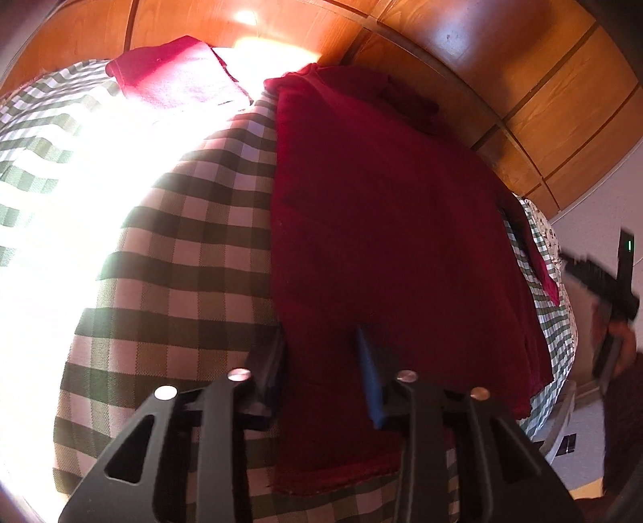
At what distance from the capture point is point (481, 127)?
41.8cm

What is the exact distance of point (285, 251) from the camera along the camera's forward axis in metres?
0.12

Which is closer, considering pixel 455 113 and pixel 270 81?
pixel 270 81

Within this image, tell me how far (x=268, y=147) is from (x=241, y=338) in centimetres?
14.8

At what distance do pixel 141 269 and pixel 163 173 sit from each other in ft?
0.25

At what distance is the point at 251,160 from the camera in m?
0.17

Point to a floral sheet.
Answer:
[548,233]

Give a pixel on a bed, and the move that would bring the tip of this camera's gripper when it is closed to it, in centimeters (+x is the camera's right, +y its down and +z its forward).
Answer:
(193, 250), offset (-6.7, -4.3, -1.2)

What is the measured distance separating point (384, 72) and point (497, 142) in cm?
34.8

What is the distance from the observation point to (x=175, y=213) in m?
0.12

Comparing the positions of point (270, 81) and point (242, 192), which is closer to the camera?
point (242, 192)

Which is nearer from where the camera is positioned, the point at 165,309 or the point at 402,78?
the point at 165,309

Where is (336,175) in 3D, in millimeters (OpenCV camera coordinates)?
(11, -63, 165)

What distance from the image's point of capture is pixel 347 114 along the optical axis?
0.23 m

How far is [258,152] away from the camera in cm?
17.4

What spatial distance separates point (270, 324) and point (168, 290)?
0.167 ft

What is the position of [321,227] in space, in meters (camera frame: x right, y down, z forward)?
(0.000, -0.021, 0.138)

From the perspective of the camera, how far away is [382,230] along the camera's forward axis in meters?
0.16

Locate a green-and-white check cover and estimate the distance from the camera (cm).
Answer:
[173, 281], 10.2 cm

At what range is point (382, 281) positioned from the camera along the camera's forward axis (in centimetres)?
13.8

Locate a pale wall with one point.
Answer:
(603, 200)
